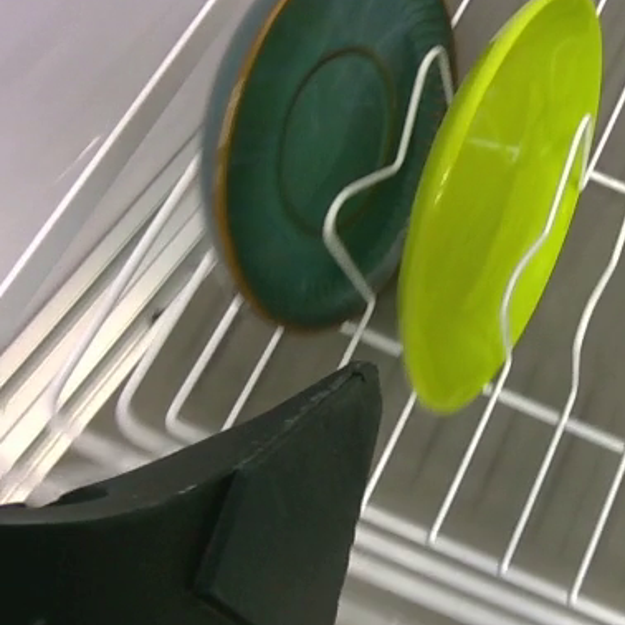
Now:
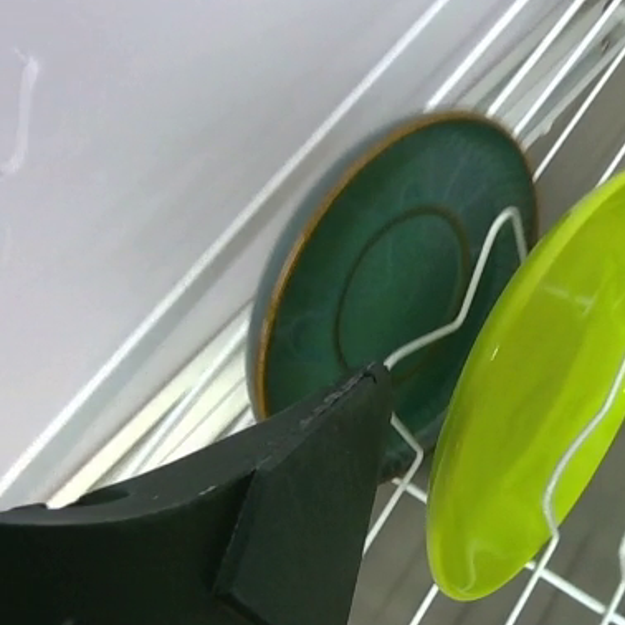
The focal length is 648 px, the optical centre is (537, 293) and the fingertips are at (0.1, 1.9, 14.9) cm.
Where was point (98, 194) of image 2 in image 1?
out of view
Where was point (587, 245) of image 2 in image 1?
[513, 84]
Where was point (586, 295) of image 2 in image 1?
[514, 141]
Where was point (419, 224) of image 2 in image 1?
[344, 65]
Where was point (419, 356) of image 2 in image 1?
[362, 197]
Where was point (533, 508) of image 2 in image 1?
[487, 340]
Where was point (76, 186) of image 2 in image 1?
out of view
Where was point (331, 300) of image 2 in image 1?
[271, 146]
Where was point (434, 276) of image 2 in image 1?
[364, 118]
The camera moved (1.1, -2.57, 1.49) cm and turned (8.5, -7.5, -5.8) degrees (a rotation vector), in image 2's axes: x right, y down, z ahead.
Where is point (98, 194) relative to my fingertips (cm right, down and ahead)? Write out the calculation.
In image 1: out of view, so can't triangulate
Depth by eye ≈ 21.3 cm
Right of the camera ≈ -14.6 cm
Down from the camera ≈ -3.3 cm
Offset = (right, down, depth) - fingertips = (-14.6, -3.3, 21.3) - (0.1, 1.9, 14.9) = (-14.7, -5.2, 6.4) cm
If I closed now, would that point be between the fingertips? no
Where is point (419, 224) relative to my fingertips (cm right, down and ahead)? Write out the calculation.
In image 1: (344, 65)
Lens distortion: small
Corrected for the turn = (344, 65) rotated by (-8.5, 7.5, 5.8) degrees = (457, 160)
Parallax in y = 160 - 224 = -64 px
Pixels from centre = 160 - 293 = -133 px
Depth = (focal length * move down - pixels from centre * move ahead) / parallax = (648 * (-2.57) - (-133) * 1.49) / (-64) = (-1665.36 - (-198.17)) / (-64) = -1467.19 / (-64) = 22.9 cm
Right of the camera = (x - centre x) * depth / focal length = (419 - 537) * 22.9 / 648 = -4.2 cm
Down from the camera = (y - centre y) * depth / focal length = (224 - 293) * 22.9 / 648 = -2.4 cm
Offset = (right, down, depth) - fingertips = (-4.2, -2.4, 22.9) - (0.1, 1.9, 14.9) = (-4.3, -4.3, 8.0) cm
If I closed now, would that point be between the fingertips? no
